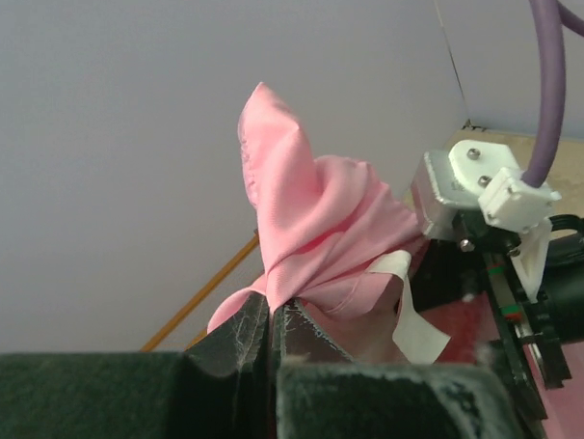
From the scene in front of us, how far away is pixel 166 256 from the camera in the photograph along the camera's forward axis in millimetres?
660

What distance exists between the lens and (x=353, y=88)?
0.794m

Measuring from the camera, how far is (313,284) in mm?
133

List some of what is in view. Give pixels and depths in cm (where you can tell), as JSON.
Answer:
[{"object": "white tag", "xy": [412, 327]}, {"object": "pink cloth", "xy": [302, 210], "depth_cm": 14.8}]

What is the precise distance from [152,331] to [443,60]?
35.21 inches

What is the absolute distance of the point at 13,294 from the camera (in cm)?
54.7

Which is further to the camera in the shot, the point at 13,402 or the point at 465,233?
the point at 465,233

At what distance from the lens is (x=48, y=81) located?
0.498 m

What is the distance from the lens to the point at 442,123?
3.200 feet

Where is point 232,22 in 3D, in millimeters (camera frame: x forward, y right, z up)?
(613, -97, 321)

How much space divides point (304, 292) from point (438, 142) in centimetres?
97.0

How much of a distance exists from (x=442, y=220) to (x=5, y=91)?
55.8cm

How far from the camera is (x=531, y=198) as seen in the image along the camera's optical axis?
145 millimetres

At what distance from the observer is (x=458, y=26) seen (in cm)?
85.6

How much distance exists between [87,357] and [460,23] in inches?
40.10

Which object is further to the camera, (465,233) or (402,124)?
(402,124)

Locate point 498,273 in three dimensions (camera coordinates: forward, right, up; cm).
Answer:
(19.1, 10.7, -2.8)

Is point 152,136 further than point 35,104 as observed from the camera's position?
Yes
